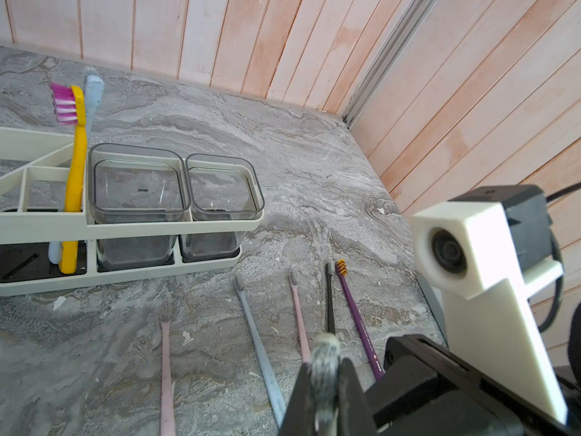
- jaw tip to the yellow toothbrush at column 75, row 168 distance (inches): 9.1
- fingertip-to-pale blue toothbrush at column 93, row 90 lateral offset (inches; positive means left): 6.2
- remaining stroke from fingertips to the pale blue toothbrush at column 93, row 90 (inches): 5.5
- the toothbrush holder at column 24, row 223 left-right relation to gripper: left
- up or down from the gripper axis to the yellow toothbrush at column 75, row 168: up
